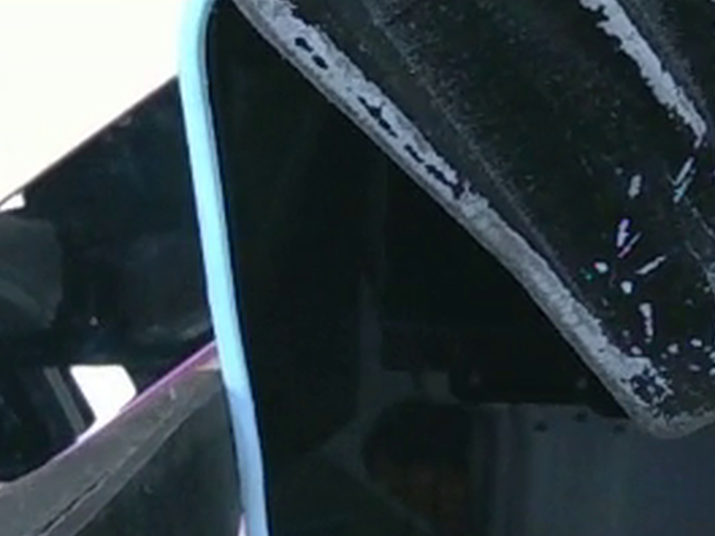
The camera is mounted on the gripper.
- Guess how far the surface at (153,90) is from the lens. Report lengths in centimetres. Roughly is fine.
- The camera is 35 centimetres from the surface at (153,90).
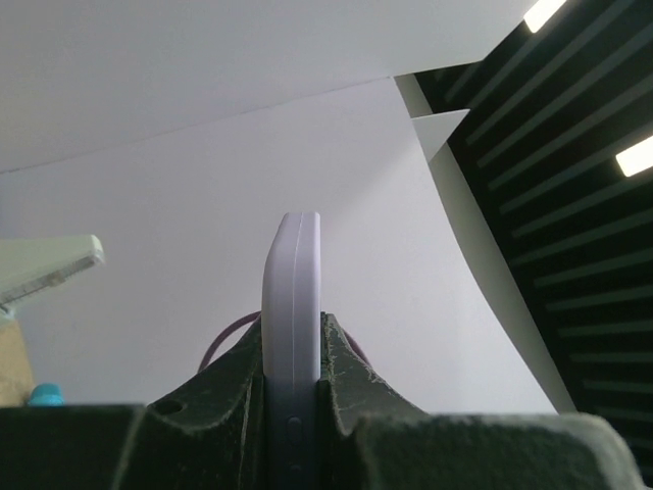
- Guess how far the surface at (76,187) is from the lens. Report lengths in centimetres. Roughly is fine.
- The camera is 87 centimetres from the surface at (76,187).
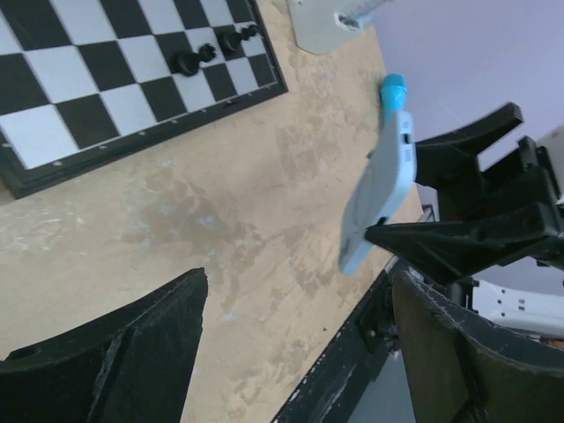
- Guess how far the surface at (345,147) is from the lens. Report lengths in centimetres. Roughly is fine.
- The camera is 60 centimetres from the surface at (345,147).
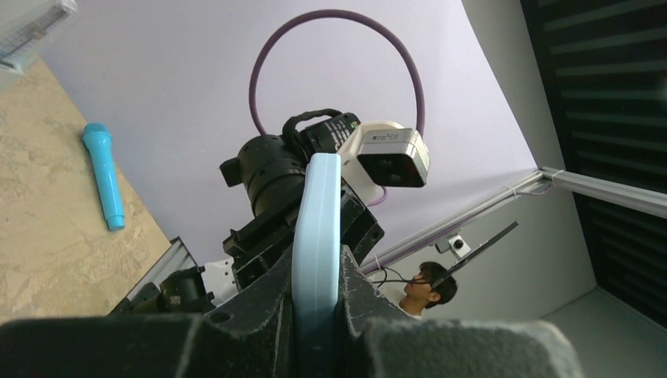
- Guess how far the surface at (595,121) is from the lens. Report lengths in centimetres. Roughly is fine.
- The camera is 216 centimetres from the surface at (595,121).
